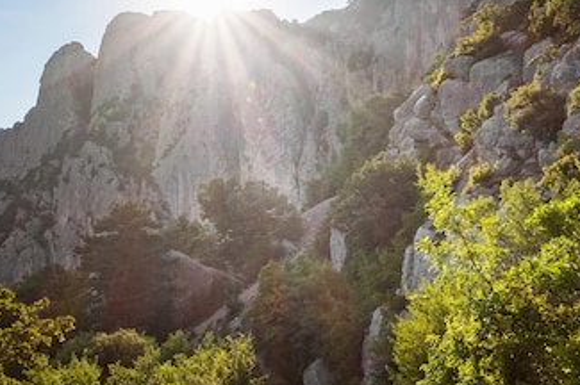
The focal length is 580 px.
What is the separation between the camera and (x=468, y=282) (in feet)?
34.8

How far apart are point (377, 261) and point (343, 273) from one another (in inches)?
126

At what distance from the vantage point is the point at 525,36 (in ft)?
120

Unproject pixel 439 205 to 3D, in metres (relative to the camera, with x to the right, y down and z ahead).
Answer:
(3.11, 0.28, 12.03)

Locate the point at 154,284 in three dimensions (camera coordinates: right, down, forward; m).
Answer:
(-11.38, 7.72, 48.86)

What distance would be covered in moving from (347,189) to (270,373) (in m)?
14.9

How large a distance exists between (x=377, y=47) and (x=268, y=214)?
95.3 feet

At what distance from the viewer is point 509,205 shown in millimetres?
17274

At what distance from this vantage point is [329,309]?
39772mm

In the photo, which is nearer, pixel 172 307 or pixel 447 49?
pixel 172 307

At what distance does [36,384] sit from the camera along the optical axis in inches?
699

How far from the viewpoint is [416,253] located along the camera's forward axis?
3124 cm

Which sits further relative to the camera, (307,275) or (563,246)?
(307,275)

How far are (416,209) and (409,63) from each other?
118ft

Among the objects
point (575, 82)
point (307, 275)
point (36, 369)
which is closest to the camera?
point (36, 369)

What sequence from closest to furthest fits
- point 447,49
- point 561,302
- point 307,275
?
point 561,302 < point 307,275 < point 447,49

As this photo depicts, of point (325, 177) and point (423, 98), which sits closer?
point (423, 98)

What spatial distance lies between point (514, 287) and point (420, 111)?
36619mm

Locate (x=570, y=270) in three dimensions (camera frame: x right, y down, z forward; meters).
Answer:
(3.98, 1.10, 8.24)

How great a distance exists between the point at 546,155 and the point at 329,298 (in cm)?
1867

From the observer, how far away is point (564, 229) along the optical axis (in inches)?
340

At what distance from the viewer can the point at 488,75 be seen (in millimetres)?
36398

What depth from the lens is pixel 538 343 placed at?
24.1 ft
